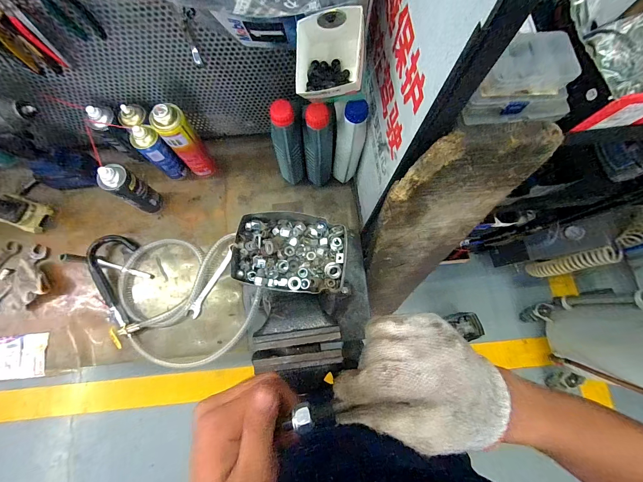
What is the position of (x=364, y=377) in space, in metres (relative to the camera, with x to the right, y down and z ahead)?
(0.030, 0.096, 0.197)

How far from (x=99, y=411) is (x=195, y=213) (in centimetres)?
133.7

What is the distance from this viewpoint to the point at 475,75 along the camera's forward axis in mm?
257

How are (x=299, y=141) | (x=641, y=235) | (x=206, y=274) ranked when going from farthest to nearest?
(x=641, y=235)
(x=206, y=274)
(x=299, y=141)

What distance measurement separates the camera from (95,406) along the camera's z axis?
1.383 meters

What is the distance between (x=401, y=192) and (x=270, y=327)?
31.5 cm

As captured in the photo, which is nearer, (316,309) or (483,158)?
(483,158)

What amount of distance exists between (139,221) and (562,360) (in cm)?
181.1

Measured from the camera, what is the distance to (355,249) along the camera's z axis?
747 mm

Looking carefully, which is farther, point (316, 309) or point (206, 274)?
point (206, 274)

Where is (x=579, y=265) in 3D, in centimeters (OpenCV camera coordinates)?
(106.5, 9.9, 115.9)

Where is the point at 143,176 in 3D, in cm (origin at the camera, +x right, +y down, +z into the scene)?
(-49.9, -18.0, 78.5)

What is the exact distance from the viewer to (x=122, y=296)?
705 millimetres

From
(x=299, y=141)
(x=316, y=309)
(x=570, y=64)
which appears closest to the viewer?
(x=570, y=64)

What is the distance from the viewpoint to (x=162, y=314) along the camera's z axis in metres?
0.695

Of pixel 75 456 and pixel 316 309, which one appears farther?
pixel 75 456

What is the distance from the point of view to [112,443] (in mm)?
1386

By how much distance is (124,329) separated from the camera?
0.661 m

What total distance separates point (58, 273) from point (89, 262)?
12.5 centimetres

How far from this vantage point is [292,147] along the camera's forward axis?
0.623 meters

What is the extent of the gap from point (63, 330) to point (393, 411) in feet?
2.789

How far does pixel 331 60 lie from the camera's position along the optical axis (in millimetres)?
442

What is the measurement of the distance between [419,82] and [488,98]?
9.2 centimetres
